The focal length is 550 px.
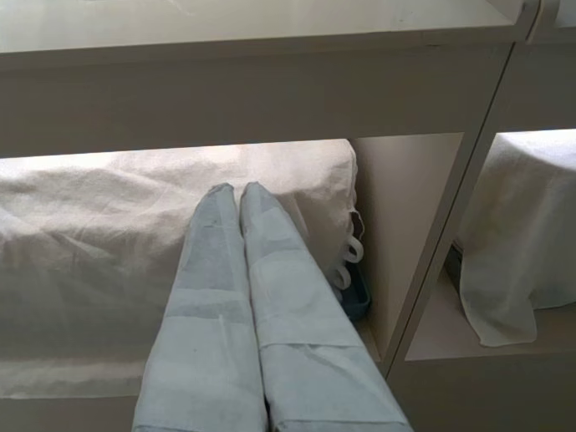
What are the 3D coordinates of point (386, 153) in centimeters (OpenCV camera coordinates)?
(12.4, -8.1, 73.9)

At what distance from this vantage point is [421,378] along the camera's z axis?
2.812ft

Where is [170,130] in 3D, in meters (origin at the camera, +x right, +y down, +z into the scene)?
(-0.105, -0.077, 0.477)

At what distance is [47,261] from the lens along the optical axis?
0.70 meters

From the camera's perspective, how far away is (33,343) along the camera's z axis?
736 mm

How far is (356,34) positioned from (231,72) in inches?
4.02

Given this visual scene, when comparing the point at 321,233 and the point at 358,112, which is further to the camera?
the point at 321,233

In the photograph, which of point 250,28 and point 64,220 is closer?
point 250,28

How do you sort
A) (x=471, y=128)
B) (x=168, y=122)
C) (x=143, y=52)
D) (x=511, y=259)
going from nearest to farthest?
(x=143, y=52), (x=168, y=122), (x=471, y=128), (x=511, y=259)

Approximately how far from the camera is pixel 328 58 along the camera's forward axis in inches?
18.05

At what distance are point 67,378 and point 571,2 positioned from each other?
722 mm

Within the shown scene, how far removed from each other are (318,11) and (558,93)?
23.0cm

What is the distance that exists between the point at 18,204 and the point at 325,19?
19.63 inches

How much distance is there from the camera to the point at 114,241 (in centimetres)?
71.1

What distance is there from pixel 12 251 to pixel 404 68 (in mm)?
545

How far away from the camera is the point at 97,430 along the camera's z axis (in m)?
0.82

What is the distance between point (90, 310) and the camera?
0.73 meters

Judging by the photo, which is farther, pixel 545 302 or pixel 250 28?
pixel 545 302

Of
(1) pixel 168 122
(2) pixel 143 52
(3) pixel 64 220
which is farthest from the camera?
(3) pixel 64 220

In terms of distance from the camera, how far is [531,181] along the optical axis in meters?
0.80

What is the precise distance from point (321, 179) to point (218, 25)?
0.34 metres

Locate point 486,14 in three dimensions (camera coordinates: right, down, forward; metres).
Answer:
(0.160, -0.166, 0.483)

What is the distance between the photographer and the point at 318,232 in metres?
0.76
